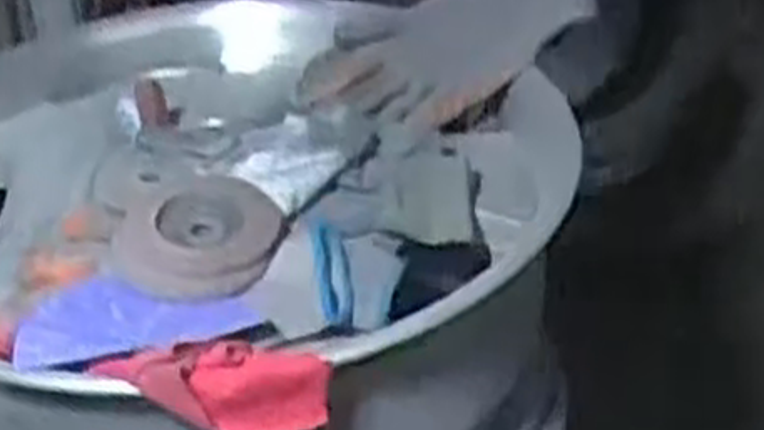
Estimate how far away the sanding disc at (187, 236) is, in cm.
83.9
